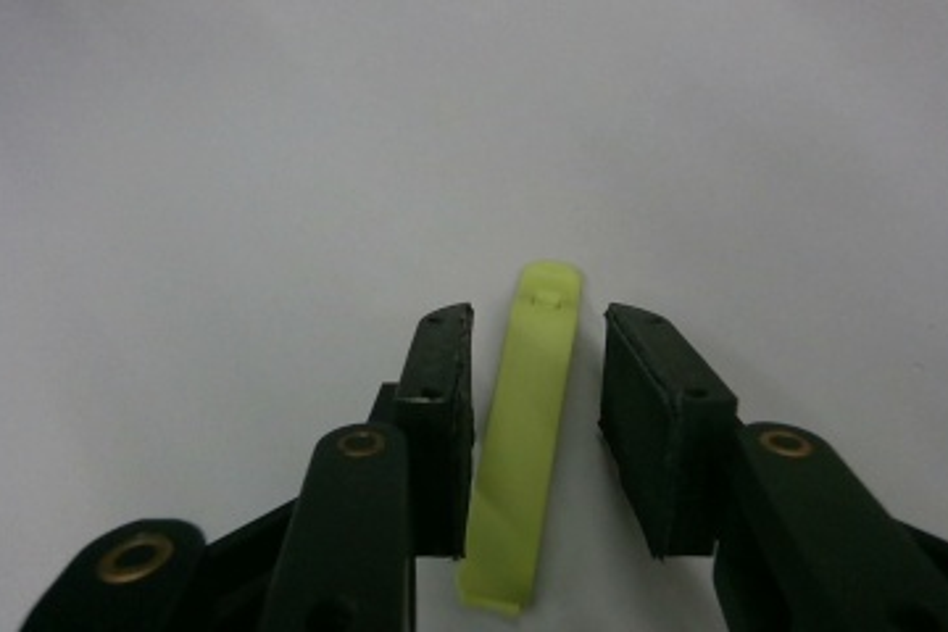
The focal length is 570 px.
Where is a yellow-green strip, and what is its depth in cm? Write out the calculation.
Pixel: (522, 435)
Opposite edges: (486, 430), (556, 442)
Span in pixels = √((556 - 486)² + (442 - 430)²) = 71 px
True span ≈ 1.3 cm
Depth = focal length × true span / span in pixels = 570 × 1.3 / 71 = 10.4 cm
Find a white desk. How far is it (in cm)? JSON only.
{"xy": [198, 159], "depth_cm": 14.3}
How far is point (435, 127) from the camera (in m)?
0.141
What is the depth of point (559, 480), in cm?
10.9
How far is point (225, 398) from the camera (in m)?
0.120
